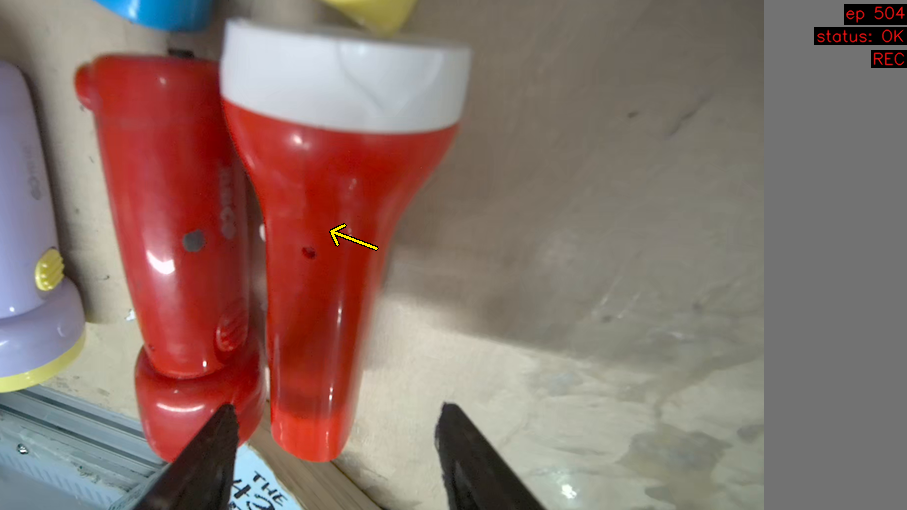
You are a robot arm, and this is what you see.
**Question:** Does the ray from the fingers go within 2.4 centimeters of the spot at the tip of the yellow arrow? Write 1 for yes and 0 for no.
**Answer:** 0

